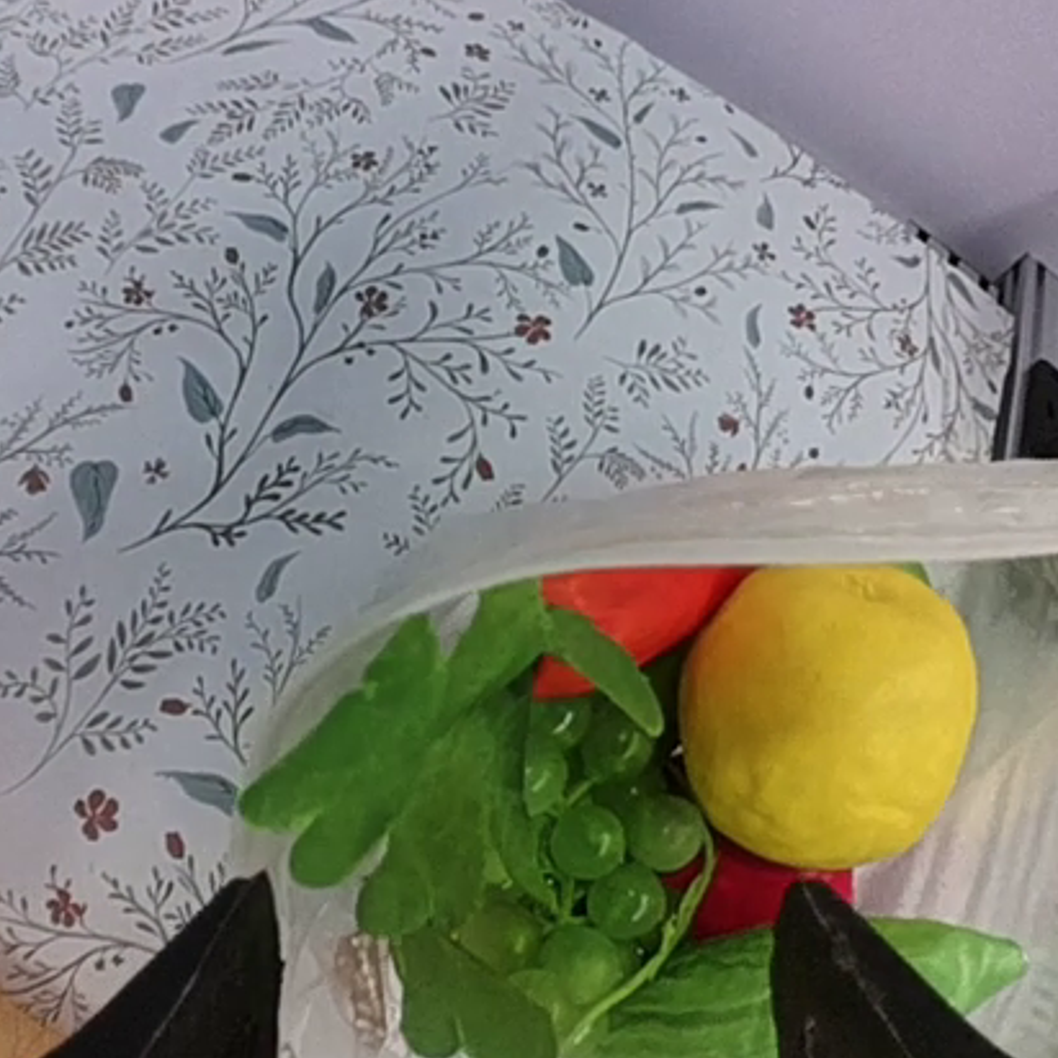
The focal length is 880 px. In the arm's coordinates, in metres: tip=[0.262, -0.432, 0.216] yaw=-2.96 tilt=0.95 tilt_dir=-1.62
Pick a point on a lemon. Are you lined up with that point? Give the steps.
Lemon: at (827, 683)
Spot straight below the gripper: (338, 897)
Gap right in the picture ~ 0.079 m
Gap up in the picture ~ 0.043 m
Picture right, in the arm's axes = (cos(yaw), sin(yaw)) = (cos(-2.96), sin(-2.96)) = (-0.984, -0.181)
Picture up, in the arm's axes = (-sin(yaw), cos(yaw)) = (0.181, -0.984)
Move = gap right * picture right + gap up * picture up = 0.079 * (-0.984, -0.181) + 0.043 * (0.181, -0.984) = (-0.070, -0.057) m
Target = tip + move = (0.262, -0.432) + (-0.070, -0.057) = (0.192, -0.489) m
Length of the move = sqrt((-0.070)**2 + (-0.057)**2) = 0.090 m
Lined up (within 0.02 m)? 0.090 >= 0.02, so no
